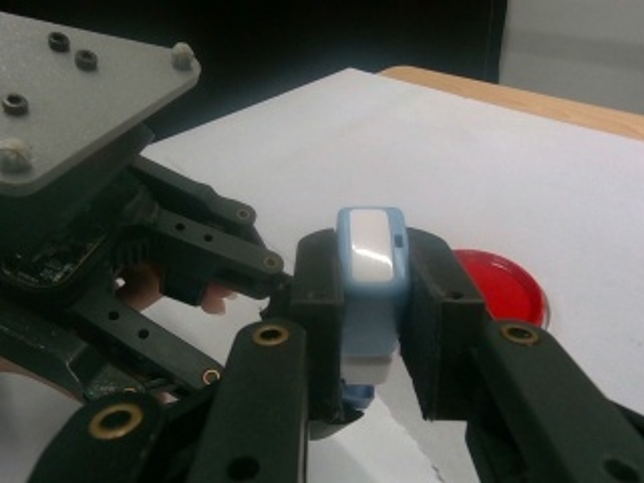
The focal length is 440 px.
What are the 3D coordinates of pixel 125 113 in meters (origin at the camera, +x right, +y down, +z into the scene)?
(-0.042, -0.027, 0.094)

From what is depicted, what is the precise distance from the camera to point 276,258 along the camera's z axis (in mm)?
153

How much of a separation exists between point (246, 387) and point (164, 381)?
75mm

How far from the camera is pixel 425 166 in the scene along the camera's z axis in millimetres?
376

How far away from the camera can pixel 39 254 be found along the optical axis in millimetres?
119

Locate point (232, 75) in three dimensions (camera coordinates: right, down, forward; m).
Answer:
(-0.136, -0.253, 0.667)

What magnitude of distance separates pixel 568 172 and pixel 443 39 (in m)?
0.984

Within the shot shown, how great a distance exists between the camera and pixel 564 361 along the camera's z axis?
0.206 feet

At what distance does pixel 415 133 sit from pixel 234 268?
0.323 m

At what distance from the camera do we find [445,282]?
7.9cm

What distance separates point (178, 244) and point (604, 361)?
7.94 inches

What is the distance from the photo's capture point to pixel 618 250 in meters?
0.262

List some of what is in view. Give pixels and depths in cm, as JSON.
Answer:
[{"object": "stamp", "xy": [371, 288], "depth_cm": 8.7}]

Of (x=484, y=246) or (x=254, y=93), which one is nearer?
(x=484, y=246)

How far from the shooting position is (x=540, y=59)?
154.3 cm

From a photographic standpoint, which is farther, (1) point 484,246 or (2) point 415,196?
(2) point 415,196

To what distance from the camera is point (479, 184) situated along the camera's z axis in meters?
0.344

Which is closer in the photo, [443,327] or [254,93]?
[443,327]
